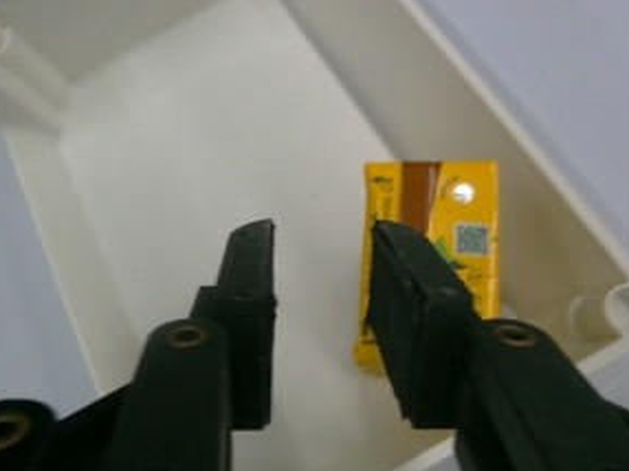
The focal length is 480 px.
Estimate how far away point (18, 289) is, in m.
0.276
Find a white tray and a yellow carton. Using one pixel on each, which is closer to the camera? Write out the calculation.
White tray: pixel (161, 181), depth ≈ 28.0 cm
Yellow carton: pixel (482, 207), depth ≈ 13.8 cm
Depths: 13.8 < 28.0
Closer: yellow carton
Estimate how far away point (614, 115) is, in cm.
25.2
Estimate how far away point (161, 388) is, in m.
0.062
